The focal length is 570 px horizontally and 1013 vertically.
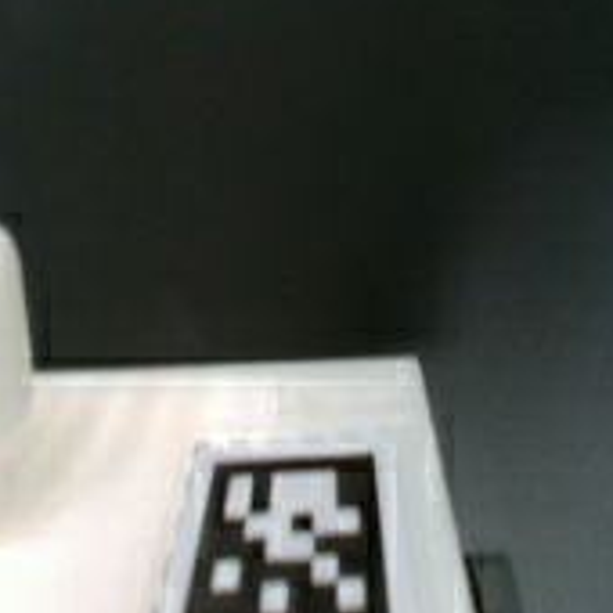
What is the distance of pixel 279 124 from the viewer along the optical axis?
9.5 cm

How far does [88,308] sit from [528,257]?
3.07 inches

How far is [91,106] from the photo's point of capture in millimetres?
96

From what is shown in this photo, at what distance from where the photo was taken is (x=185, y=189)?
9.7cm

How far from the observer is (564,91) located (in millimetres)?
92

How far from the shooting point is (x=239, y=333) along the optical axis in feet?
0.331

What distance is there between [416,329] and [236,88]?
3.9 centimetres

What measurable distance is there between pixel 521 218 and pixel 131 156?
2.65 inches

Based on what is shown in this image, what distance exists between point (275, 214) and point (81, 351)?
38 millimetres

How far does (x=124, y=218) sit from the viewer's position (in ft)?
0.324

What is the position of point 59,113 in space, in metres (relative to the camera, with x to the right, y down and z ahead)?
(-0.041, -0.018, 0.096)

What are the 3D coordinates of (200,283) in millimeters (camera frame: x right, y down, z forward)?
(-19, -2, 100)

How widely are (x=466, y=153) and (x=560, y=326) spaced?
0.083 ft

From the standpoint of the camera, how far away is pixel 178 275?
100 millimetres

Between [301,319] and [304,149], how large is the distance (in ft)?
0.056

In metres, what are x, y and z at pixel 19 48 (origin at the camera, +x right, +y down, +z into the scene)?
(-0.047, -0.024, 0.095)

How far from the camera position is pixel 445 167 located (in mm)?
95

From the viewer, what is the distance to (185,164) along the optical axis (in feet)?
0.317
